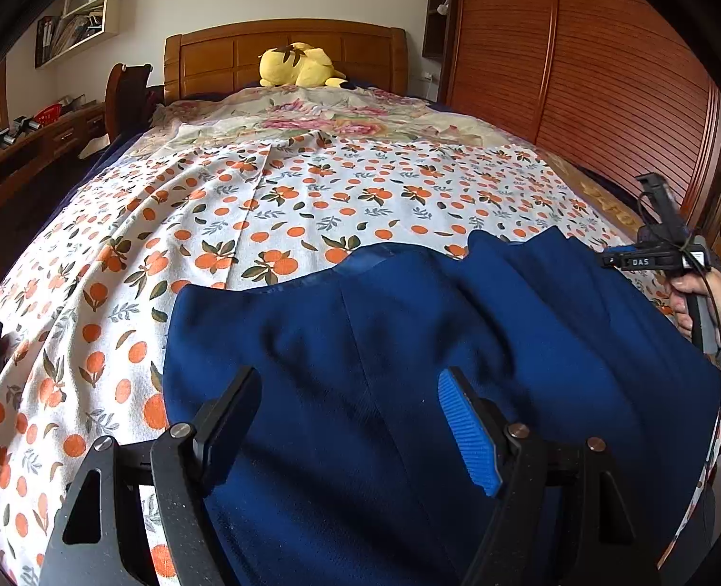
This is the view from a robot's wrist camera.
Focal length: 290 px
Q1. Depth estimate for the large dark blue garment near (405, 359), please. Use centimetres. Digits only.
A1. 17.7

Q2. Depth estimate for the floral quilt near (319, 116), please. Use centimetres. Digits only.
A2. 86.9

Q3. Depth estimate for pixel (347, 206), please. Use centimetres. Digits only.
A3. 36.8

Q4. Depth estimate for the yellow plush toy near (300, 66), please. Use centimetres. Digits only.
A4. 111.1

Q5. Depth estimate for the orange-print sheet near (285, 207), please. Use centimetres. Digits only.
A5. 35.2

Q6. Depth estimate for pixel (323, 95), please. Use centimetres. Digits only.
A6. 109.2

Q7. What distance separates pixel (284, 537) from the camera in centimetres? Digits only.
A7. 9.3

